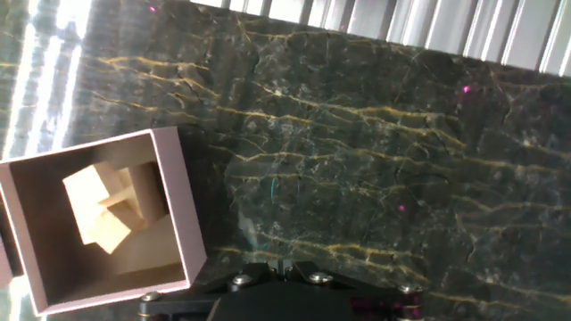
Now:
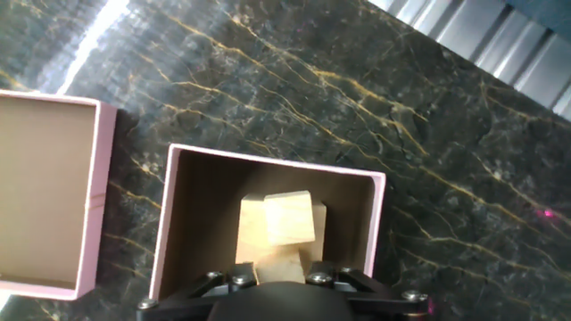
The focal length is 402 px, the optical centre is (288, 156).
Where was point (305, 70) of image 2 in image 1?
[99, 63]
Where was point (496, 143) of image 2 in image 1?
[268, 67]
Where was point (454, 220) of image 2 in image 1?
[258, 139]
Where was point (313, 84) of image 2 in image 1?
[109, 71]
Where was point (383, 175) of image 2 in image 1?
[149, 131]
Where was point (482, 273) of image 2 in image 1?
[293, 172]
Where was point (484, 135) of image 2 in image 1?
[256, 64]
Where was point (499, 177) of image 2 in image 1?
[280, 94]
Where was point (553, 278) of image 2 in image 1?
[350, 156]
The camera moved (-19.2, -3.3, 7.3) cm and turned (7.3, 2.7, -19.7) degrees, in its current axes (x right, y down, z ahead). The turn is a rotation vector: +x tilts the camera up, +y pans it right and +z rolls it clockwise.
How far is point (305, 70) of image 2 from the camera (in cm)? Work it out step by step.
In image 1: (99, 63)
Lens distortion: small
Corrected for the turn = (99, 63) rotated by (-7.3, -2.7, 19.7) degrees = (116, 53)
Parallax in x = 116 - 305 = -189 px
Pixels from centre = 116 - 288 = -172 px
Depth = (focal length * move right - pixels from centre * move ahead) / parallax = (402 * (-19.2) - (-172) * 7.3) / (-189) = (-7718.4 - (-1255.6)) / (-189) = -6462.8 / (-189) = 34.2 cm
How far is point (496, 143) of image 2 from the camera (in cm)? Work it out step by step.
In image 1: (268, 67)
Lens distortion: small
Corrected for the turn = (268, 67) rotated by (-7.3, -2.7, 19.7) degrees = (272, 114)
Parallax in x = 272 - 496 = -224 px
Pixels from centre = 272 - 288 = -16 px
Depth = (focal length * move right - pixels from centre * move ahead) / parallax = (402 * (-19.2) - (-16) * 7.3) / (-224) = (-7718.4 - (-116.8)) / (-224) = -7601.6 / (-224) = 33.9 cm
